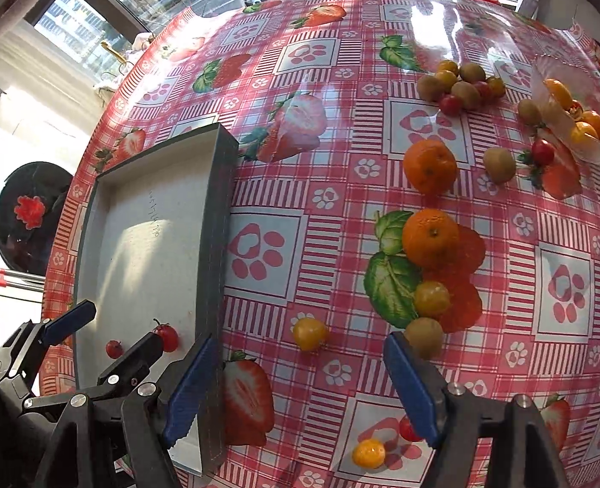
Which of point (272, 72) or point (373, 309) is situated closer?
point (373, 309)

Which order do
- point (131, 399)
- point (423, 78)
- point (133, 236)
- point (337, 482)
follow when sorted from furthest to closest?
point (133, 236), point (423, 78), point (337, 482), point (131, 399)

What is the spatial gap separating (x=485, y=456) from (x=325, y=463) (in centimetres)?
12.3

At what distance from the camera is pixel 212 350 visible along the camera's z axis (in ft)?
0.33

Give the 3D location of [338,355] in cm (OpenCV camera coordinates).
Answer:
(2.6, 7.4, 16.1)

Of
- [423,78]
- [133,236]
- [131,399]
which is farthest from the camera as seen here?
[133,236]

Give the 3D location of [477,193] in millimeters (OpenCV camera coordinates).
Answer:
(132, -41, 160)

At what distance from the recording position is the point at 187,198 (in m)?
0.23

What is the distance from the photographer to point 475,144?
17.0 cm

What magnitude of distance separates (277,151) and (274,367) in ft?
0.58

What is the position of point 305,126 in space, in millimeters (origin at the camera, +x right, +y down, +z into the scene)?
(5, -106, 220)

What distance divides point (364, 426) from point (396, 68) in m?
0.32

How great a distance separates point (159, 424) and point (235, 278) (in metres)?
0.15

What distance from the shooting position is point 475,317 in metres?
0.14

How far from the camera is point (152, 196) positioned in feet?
0.82

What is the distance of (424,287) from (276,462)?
171 mm

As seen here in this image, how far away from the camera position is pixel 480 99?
162mm

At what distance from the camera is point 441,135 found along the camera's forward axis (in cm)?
18.0

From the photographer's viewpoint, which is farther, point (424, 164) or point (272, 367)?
point (272, 367)

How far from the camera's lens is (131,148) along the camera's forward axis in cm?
30.3

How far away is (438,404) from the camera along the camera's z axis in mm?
60

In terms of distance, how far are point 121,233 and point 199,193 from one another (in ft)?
0.40
